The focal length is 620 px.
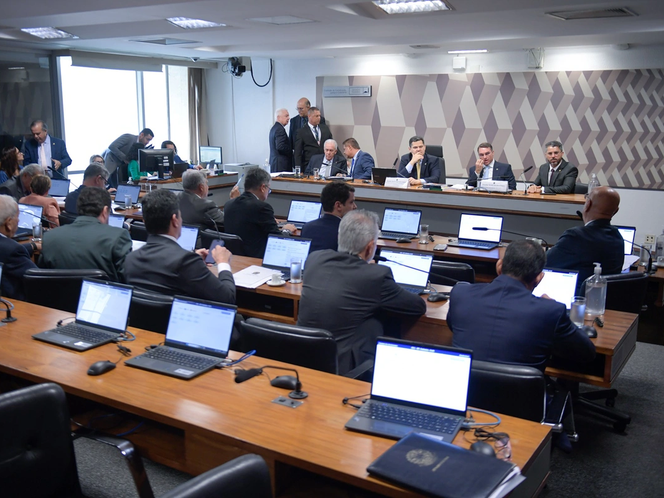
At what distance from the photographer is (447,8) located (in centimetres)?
532

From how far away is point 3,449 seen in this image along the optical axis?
180 centimetres

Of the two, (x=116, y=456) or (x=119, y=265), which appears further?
(x=119, y=265)

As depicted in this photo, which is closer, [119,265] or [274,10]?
[119,265]

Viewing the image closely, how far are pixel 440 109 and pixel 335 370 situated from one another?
7491 mm

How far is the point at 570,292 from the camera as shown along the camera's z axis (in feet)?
10.6

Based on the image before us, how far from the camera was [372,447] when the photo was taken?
1827mm

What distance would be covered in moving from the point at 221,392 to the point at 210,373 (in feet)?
0.64

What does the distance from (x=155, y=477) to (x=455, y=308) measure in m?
1.57

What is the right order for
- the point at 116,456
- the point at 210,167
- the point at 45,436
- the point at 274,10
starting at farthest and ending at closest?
the point at 210,167, the point at 274,10, the point at 116,456, the point at 45,436

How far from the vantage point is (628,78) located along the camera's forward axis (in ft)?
26.6

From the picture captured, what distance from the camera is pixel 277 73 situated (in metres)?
11.0

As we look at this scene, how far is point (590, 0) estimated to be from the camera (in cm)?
478

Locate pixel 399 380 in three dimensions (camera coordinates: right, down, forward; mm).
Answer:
(228, 444, 2093)

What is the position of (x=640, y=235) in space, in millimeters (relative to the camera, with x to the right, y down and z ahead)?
(4107, -178, 8225)

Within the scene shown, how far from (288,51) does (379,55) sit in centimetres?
148

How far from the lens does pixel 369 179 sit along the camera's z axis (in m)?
7.66

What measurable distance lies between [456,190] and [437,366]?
483 centimetres

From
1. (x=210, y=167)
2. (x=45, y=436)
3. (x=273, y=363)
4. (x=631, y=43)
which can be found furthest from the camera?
(x=210, y=167)

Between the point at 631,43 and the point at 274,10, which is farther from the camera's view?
the point at 631,43

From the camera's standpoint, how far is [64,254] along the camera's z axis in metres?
3.70

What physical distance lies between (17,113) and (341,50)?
16.1 feet

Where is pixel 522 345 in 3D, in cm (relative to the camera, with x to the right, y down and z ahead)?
(75, 38, 244)
